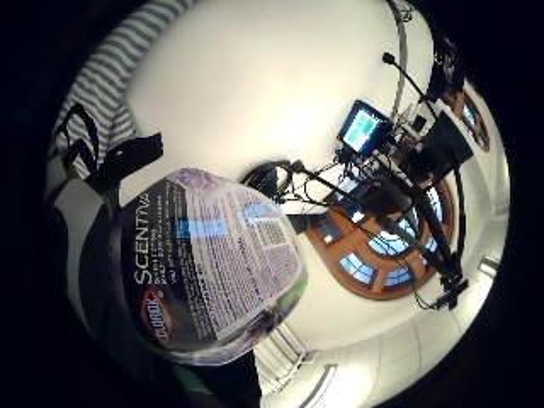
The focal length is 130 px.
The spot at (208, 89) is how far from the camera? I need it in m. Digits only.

0.116

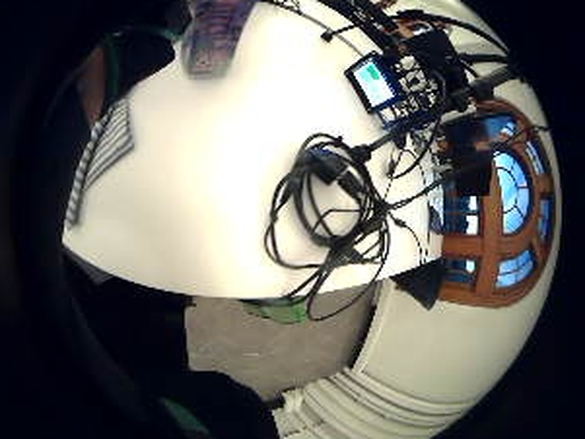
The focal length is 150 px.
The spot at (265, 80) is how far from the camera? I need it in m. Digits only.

0.164

